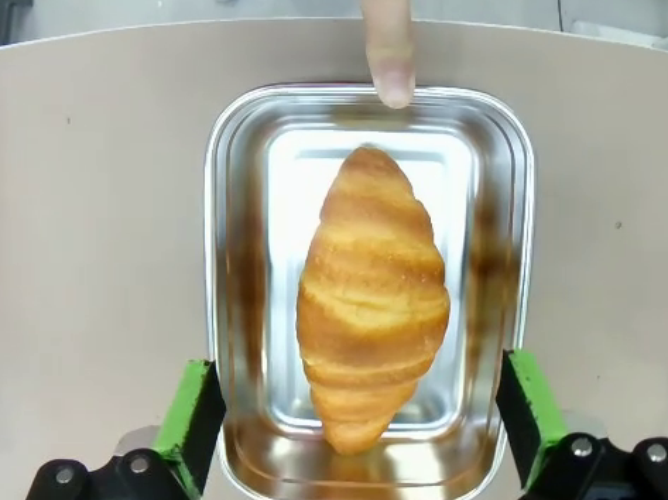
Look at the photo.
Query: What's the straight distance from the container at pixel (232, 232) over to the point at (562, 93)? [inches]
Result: It's about 6.9 in.
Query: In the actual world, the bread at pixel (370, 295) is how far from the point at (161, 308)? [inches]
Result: It comes to 4.8 in.
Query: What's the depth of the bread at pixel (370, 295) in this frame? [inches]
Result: Its depth is about 8.1 in.
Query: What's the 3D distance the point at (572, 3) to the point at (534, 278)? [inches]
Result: It's about 42.8 in.
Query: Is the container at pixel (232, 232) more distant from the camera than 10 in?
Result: Nope.
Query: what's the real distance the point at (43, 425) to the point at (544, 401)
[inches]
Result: Around 12.0 in.
